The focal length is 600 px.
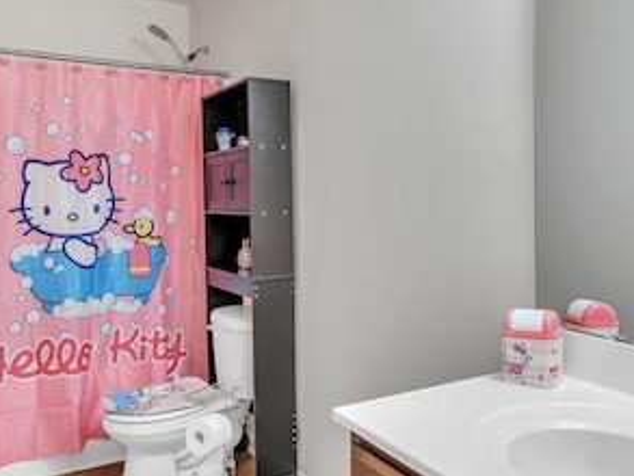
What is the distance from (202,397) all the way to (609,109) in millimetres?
1933

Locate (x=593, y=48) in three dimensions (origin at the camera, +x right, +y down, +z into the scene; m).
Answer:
(0.61, -0.42, 1.25)

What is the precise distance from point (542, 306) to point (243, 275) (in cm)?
146

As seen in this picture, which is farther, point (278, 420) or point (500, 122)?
point (278, 420)

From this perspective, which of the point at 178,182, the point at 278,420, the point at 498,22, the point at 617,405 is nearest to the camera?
the point at 617,405

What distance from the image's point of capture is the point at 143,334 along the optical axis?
280 cm

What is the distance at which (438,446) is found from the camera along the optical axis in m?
1.00

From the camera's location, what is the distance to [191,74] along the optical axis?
286 cm

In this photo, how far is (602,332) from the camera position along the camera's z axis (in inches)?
49.7

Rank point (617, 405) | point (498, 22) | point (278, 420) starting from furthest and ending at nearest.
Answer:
point (278, 420)
point (498, 22)
point (617, 405)

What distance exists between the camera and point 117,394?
260 cm

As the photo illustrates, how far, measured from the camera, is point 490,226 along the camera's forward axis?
1531 mm

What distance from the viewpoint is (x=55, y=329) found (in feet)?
8.73

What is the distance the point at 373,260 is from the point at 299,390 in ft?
2.51

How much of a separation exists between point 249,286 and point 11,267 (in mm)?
995

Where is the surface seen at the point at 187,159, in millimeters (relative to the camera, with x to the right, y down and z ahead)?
(-606, -381, 2877)

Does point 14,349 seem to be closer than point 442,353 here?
No

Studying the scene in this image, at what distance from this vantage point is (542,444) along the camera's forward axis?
1.07 m

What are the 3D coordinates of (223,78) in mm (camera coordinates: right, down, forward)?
(-451, -795, 2971)

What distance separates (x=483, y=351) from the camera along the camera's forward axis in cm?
156

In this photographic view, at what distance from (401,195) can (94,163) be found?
1515mm

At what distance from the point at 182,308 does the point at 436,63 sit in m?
1.75

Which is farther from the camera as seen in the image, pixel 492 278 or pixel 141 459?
pixel 141 459
